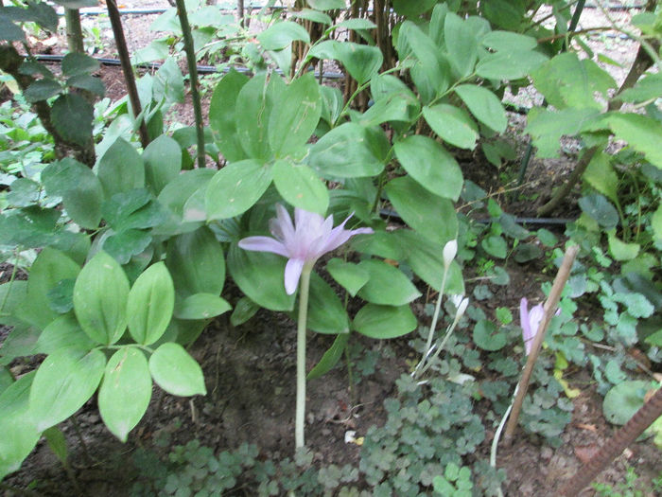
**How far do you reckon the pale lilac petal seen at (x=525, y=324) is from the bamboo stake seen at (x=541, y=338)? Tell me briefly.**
My estimate is 2.6 in.

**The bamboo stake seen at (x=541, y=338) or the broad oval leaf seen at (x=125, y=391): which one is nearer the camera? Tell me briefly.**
It looks like the broad oval leaf is nearer.

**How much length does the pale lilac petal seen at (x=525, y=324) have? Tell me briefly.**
I'd say 2.2 in.

